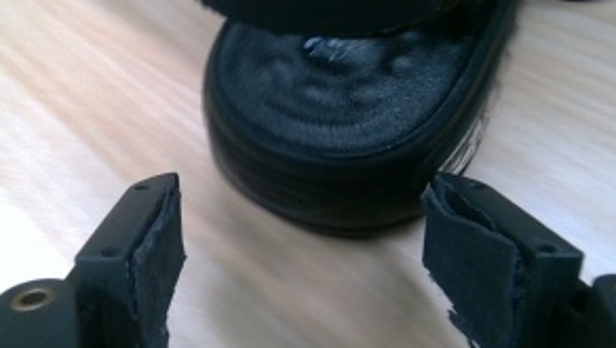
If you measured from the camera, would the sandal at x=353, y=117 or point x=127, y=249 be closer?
point x=127, y=249
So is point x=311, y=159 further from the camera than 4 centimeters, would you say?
Yes
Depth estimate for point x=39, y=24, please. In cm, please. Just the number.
16
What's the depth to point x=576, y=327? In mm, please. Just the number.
66
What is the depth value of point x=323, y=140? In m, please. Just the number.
0.09
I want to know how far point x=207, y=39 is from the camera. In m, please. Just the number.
0.15
